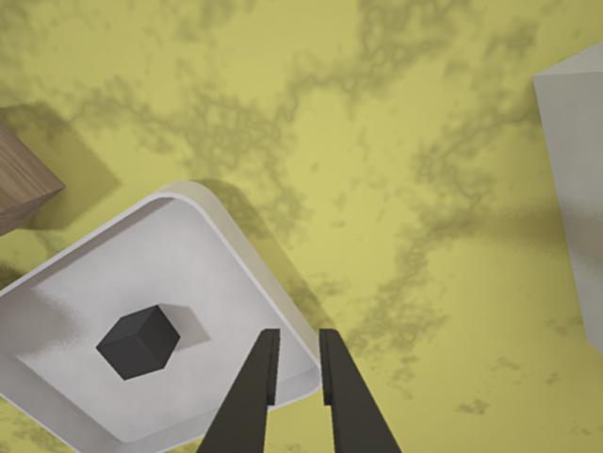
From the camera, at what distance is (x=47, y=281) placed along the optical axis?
18.4 centimetres

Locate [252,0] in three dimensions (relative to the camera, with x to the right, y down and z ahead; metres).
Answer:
(-0.020, -0.093, 0.128)

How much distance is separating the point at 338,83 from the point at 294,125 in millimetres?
27

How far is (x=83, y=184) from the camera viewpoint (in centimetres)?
16.2

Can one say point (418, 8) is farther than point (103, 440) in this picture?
No

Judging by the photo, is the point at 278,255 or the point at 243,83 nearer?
the point at 243,83

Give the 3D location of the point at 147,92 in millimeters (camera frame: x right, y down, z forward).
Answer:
(-71, -62, 143)

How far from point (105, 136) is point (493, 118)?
0.184 metres

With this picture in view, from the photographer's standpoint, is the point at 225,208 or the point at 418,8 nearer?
the point at 418,8

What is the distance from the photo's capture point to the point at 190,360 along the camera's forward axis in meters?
0.206

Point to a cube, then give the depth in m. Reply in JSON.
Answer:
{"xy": [139, 343], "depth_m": 0.165}

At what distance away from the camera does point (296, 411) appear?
228 millimetres

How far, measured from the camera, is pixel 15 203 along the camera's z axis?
13.5 cm

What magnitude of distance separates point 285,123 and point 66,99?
0.103m

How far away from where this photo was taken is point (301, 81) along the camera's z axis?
140 mm

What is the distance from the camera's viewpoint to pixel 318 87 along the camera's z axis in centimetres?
14.0

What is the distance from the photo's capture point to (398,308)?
0.616 ft

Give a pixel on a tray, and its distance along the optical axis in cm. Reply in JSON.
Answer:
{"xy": [132, 280], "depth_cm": 18.2}

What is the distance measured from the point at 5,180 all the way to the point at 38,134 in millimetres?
30
